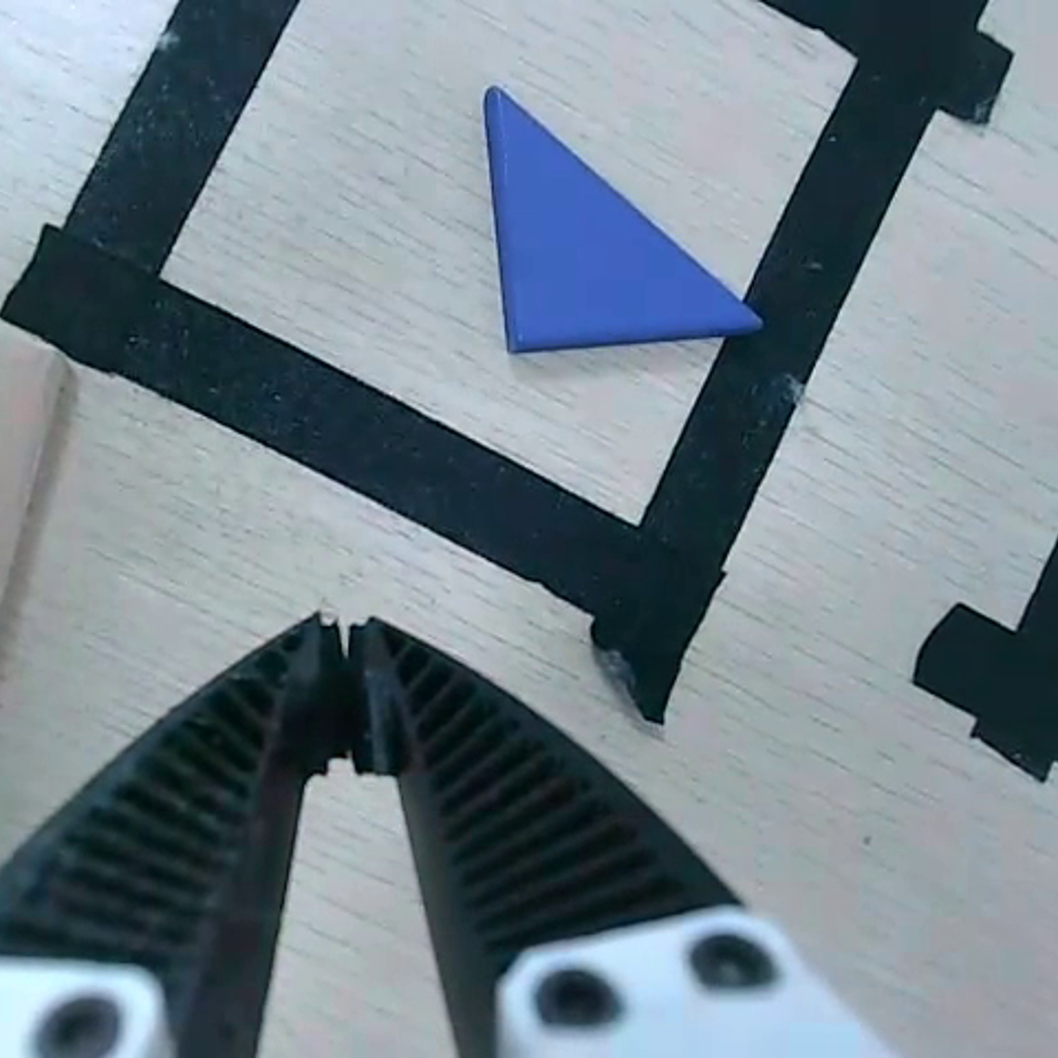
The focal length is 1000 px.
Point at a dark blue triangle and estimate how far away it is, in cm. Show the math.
Location: (591, 245)
Edges: (507, 340), (629, 201)
Size in the image = sqrt((629 - 507)^2 + (340 - 201)^2) = 185 px
Real size ≈ 3.4 cm
Depth = focal length * real size / size in the image = 1000 * 3.4 / 185 = 18.4 cm
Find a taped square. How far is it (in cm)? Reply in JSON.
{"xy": [325, 417], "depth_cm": 18.4}
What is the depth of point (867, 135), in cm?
19.7
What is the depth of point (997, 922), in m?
0.196
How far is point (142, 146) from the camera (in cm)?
18.1
